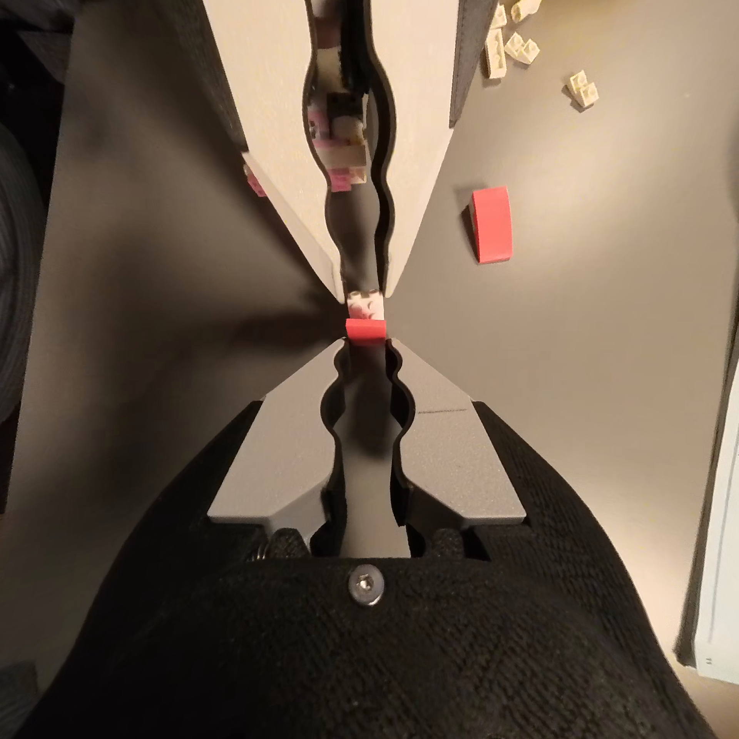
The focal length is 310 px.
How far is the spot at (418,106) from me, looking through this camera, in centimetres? roughly 9.5 centimetres
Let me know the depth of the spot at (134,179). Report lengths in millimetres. roughly 171 millimetres
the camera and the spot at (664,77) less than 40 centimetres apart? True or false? true
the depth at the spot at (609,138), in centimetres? roughly 15.8 centimetres
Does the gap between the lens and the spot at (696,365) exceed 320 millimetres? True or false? false
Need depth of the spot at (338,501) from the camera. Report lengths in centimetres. roughly 14.7 centimetres
